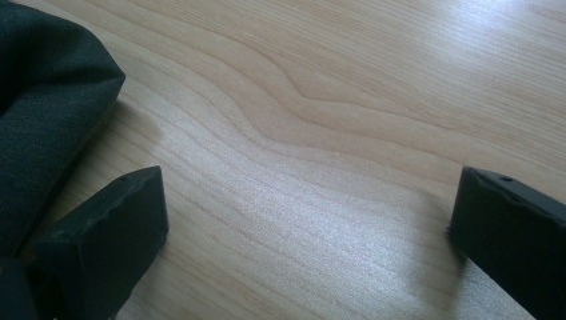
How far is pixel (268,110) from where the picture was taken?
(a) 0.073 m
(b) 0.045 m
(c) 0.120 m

(c) 0.120 m

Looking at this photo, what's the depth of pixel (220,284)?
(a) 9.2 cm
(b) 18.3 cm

(a) 9.2 cm

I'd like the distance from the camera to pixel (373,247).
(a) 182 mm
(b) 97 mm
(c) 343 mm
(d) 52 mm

(b) 97 mm

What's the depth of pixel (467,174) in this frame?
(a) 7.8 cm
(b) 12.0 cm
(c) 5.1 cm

(a) 7.8 cm

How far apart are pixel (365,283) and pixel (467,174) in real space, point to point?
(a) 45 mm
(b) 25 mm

(a) 45 mm

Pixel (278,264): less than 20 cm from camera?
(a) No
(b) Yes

(b) Yes

